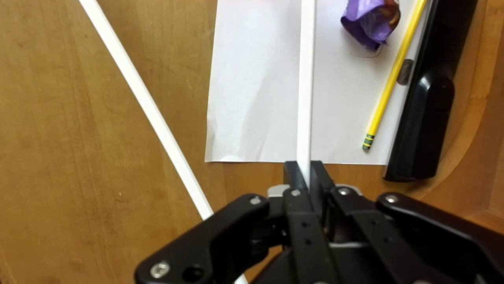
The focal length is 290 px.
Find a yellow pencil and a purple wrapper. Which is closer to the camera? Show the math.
Yellow pencil: at (380, 107), depth ≈ 27.7 cm
Purple wrapper: at (370, 19), depth ≈ 21.9 cm
Comparison: 21.9 < 27.7
Closer: purple wrapper
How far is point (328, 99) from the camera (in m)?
0.262
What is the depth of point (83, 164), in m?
0.216
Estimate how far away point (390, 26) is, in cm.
22.2
